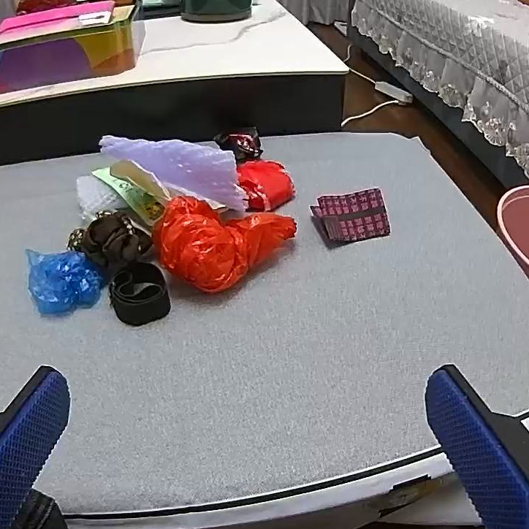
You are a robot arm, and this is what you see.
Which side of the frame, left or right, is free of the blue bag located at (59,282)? right
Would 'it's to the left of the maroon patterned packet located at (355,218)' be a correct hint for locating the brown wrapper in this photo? yes
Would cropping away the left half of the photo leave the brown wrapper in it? no
